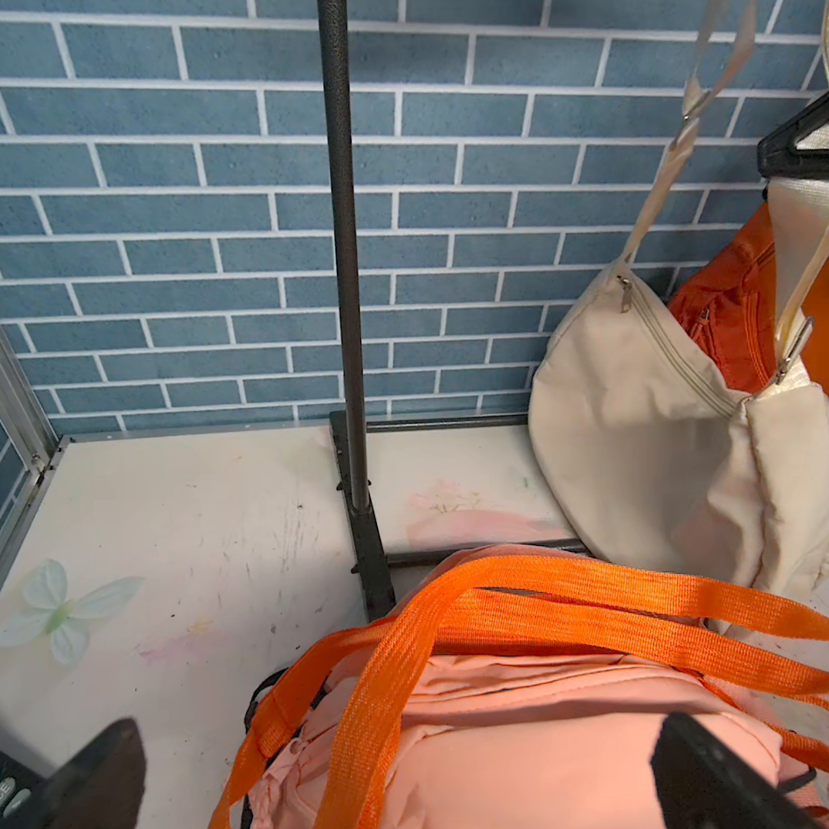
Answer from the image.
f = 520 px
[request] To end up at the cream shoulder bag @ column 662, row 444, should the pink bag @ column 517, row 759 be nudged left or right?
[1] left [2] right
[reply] 2
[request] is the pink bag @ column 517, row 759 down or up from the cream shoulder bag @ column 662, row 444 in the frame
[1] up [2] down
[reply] 2
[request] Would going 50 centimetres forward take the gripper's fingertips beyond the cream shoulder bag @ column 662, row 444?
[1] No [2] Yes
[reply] 2
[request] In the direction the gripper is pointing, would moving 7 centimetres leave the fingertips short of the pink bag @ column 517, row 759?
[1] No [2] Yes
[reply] 2
